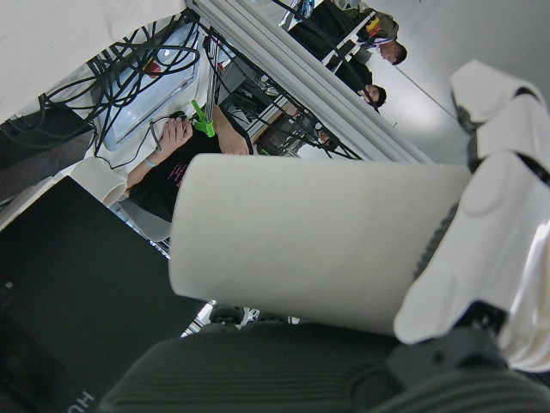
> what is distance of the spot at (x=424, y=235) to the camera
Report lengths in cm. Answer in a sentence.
The camera sees the spot at (x=424, y=235) at a depth of 10.0 cm.
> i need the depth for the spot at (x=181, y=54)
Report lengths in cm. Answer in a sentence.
The camera sees the spot at (x=181, y=54) at a depth of 79.9 cm.
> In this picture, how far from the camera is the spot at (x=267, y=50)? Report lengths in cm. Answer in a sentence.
The spot at (x=267, y=50) has a depth from the camera of 57.4 cm.
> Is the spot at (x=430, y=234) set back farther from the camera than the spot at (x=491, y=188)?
Yes
